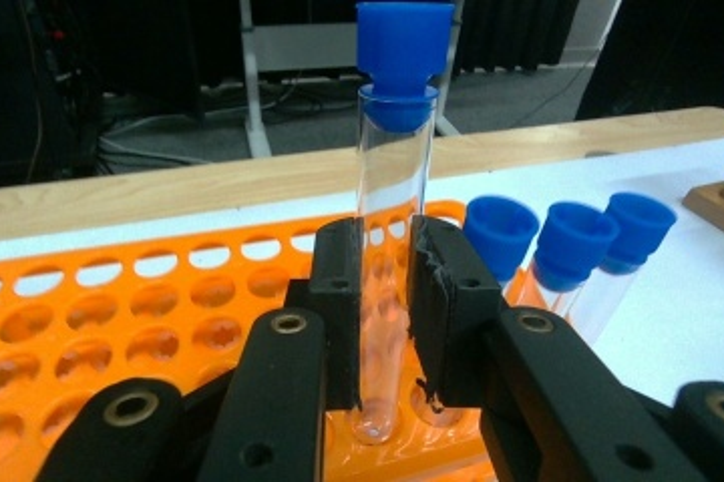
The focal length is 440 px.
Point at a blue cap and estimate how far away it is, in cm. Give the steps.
Position in the image: (501, 225)
Endpoints: (465, 219), (525, 251)
Apparent span = √((525 - 465)² + (251 - 219)²) = 68 px
Physical span ≈ 1.5 cm
Distance from the camera = focal length · physical span / apparent span = 440 · 1.5 / 68 = 9.7 cm
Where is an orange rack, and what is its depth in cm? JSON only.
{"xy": [69, 322], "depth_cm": 16.4}
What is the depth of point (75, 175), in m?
1.309
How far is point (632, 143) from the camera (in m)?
0.446
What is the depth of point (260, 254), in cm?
20.8
